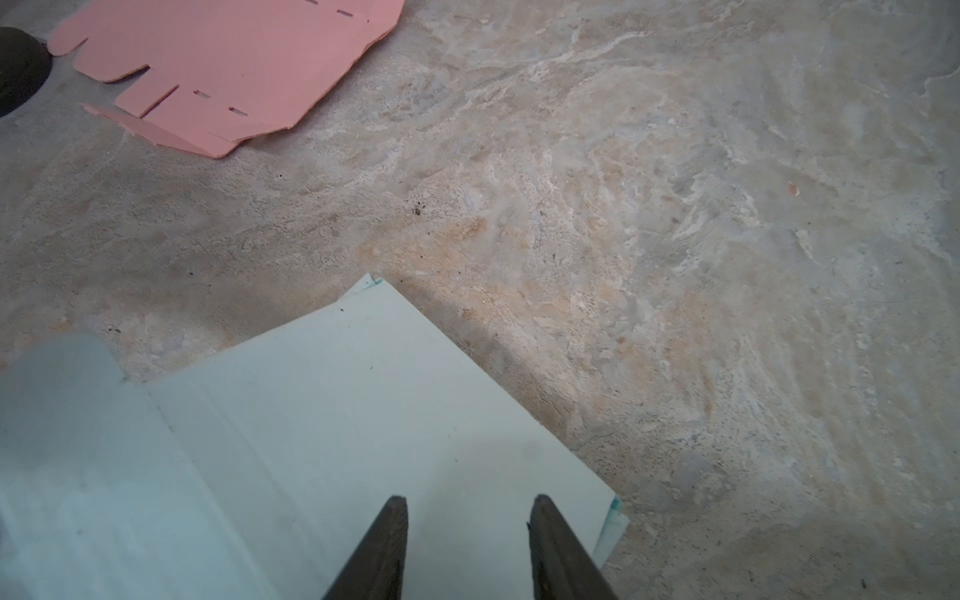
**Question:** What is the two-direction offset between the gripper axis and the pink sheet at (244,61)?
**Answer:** The sideways and vertical offset from the gripper's axis to the pink sheet at (244,61) is 19.6 cm left and 15.0 cm up.

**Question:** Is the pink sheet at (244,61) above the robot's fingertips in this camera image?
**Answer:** Yes.

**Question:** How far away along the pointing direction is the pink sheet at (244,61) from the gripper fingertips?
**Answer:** The gripper's remaining advance to be level with the pink sheet at (244,61) is 32.1 cm.

